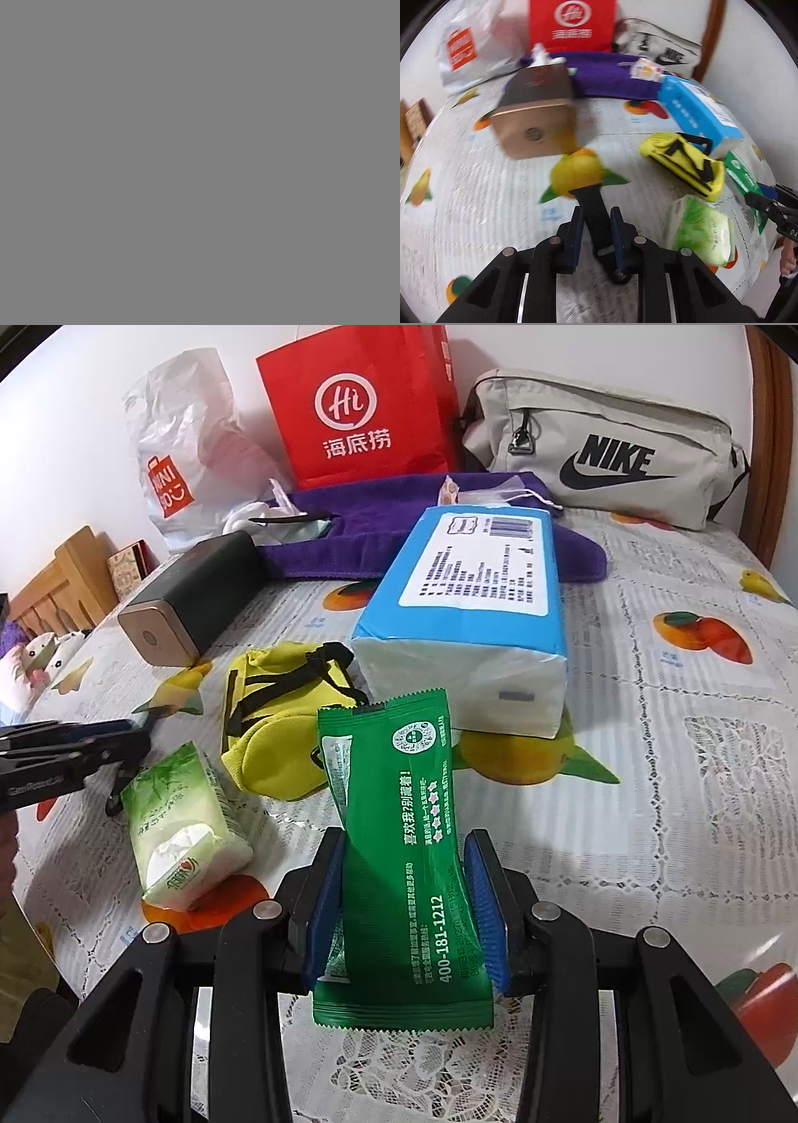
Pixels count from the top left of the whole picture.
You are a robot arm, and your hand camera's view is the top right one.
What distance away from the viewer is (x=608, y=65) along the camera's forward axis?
33.2 cm

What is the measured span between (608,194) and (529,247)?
3.38 inches

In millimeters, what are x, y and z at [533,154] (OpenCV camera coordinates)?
(-67, -19, 152)

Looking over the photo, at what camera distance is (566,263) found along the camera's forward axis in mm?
63

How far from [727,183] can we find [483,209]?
1.005 feet

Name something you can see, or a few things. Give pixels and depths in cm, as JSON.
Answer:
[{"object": "black strap", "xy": [594, 211], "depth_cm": 12.7}, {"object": "gold-ended dark box", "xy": [534, 114], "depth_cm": 11.4}]

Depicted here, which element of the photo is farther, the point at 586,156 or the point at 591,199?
the point at 586,156

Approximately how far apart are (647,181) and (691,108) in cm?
13.9

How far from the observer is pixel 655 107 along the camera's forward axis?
23.8 cm

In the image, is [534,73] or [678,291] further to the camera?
[534,73]

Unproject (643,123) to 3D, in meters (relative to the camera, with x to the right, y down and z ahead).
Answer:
(0.068, -0.071, 0.208)

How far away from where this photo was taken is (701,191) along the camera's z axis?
127mm

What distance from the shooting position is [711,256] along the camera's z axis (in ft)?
0.290

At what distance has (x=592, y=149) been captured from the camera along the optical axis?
0.170 meters

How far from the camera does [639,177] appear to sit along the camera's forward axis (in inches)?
6.10

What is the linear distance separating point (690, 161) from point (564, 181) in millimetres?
138

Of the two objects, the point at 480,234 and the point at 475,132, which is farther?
the point at 475,132

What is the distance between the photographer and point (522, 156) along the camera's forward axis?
0.489 feet
